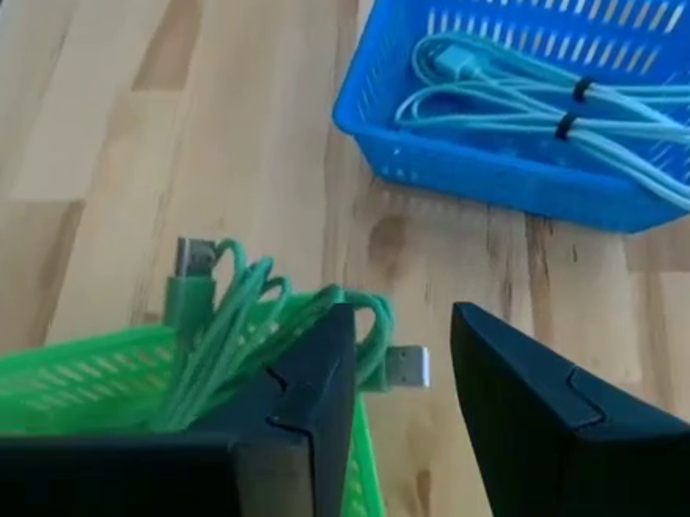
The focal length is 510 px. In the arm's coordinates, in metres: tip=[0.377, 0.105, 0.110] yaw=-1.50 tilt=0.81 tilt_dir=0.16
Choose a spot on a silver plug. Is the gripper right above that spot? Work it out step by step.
Silver plug: at (407, 363)
Where the gripper would land: (413, 364)
Error right in the picture ≈ -0.001 m
Error up in the picture ≈ 0.001 m
Picture right, in the arm's axes = (cos(yaw), sin(yaw)) = (cos(-1.50), sin(-1.50)) = (0.071, -0.997)
Picture up, in the arm's axes = (-sin(yaw), cos(yaw)) = (0.997, 0.071)
Move = error right · picture right + error up · picture up = -0.001 · (0.071, -0.997) + 0.001 · (0.997, 0.071) = (0.001, 0.001) m
Goal = tip + move = (0.377, 0.105) + (0.001, 0.001) = (0.378, 0.106) m
Length of the move = √(0.001² + 0.001²) = 0.001 m
Lined up (within 0.02 m)? 0.001 < 0.02, so yes
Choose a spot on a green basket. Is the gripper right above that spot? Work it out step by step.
Green basket: at (7, 409)
Where the gripper would land: (413, 364)
Error right in the picture ≈ -0.159 m
Error up in the picture ≈ -0.006 m
Picture right, in the arm's axes = (cos(yaw), sin(yaw)) = (cos(-1.50), sin(-1.50)) = (0.071, -0.997)
Picture up, in the arm's axes = (-sin(yaw), cos(yaw)) = (0.997, 0.071)
Move = error right · picture right + error up · picture up = -0.159 · (0.071, -0.997) + (-0.006) · (0.997, 0.071) = (-0.017, 0.158) m
Goal = tip + move = (0.377, 0.105) + (-0.017, 0.158) = (0.360, 0.263) m
Length of the move = √((-0.017)² + 0.158²) = 0.159 m
Lined up (within 0.02 m)? 0.159 ≥ 0.02, so no
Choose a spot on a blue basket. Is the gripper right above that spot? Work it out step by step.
Blue basket: at (541, 76)
Where the gripper would land: (413, 364)
Error right in the picture ≈ 0.066 m
Error up in the picture ≈ 0.142 m
Picture right, in the arm's axes = (cos(yaw), sin(yaw)) = (cos(-1.50), sin(-1.50)) = (0.071, -0.997)
Picture up, in the arm's axes = (-sin(yaw), cos(yaw)) = (0.997, 0.071)
Move = error right · picture right + error up · picture up = 0.066 · (0.071, -0.997) + 0.142 · (0.997, 0.071) = (0.146, -0.056) m
Goal = tip + move = (0.377, 0.105) + (0.146, -0.056) = (0.523, 0.049) m
Length of the move = √(0.146² + (-0.056)²) = 0.156 m
Lined up (within 0.02 m)? 0.156 ≥ 0.02, so no
